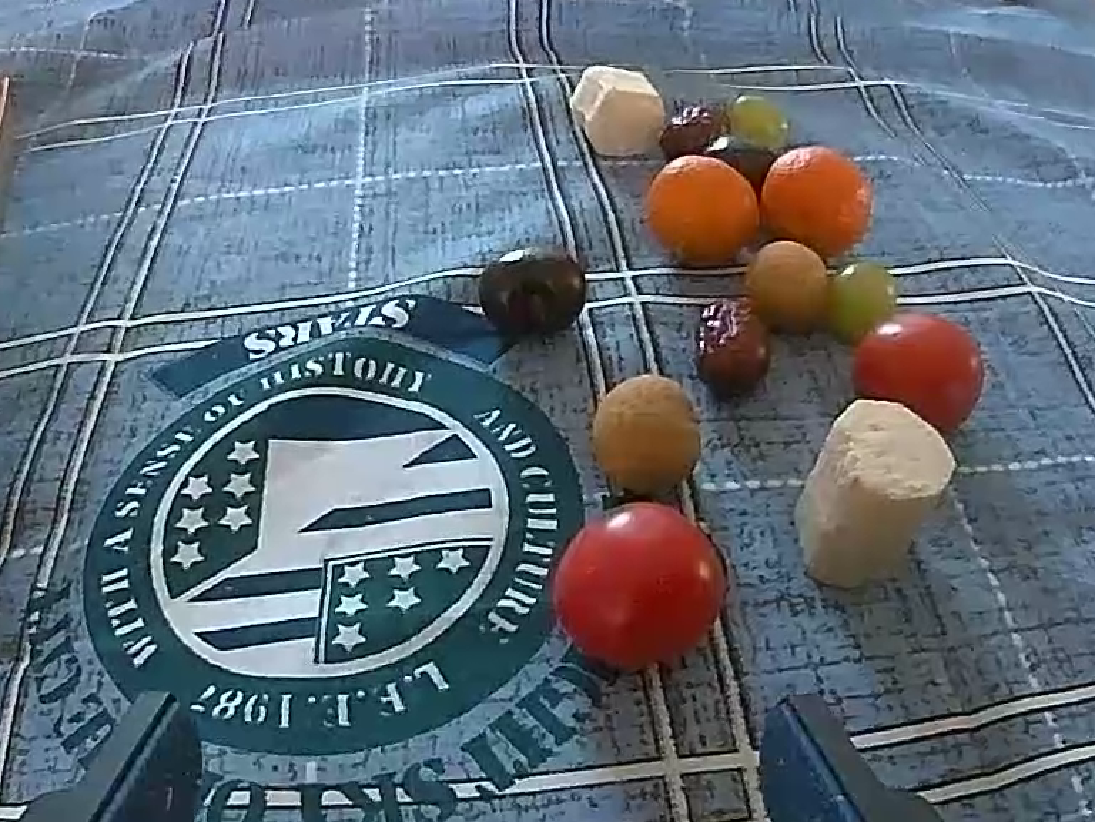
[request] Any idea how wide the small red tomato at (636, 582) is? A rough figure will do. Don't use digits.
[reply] Thirty-two millimetres
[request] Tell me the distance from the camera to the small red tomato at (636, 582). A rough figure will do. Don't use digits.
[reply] One hundred sixty-one millimetres
